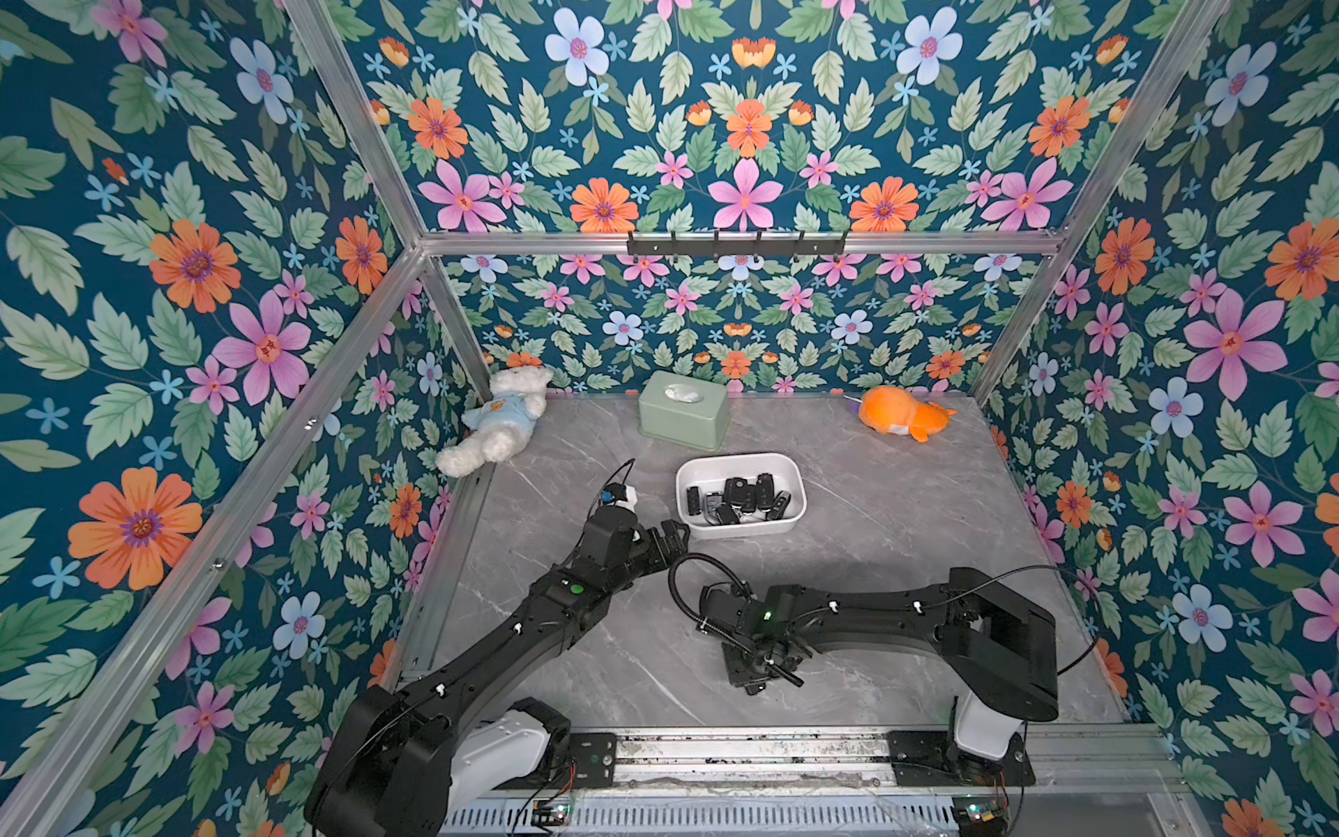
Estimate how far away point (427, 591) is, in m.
0.974
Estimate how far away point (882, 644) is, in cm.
51.7
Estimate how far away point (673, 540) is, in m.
0.756
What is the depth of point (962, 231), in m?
0.948
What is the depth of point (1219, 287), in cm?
67.9
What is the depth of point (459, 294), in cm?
105.3
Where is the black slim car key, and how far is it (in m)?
(780, 502), 1.017 m
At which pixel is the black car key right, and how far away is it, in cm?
(766, 489), 102.0 cm
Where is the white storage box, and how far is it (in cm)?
(738, 494), 102.1 cm
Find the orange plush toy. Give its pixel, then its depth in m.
(883, 408), 1.104 m
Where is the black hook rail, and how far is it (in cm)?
(717, 248), 93.5 cm
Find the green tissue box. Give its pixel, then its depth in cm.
(690, 409), 108.6 cm
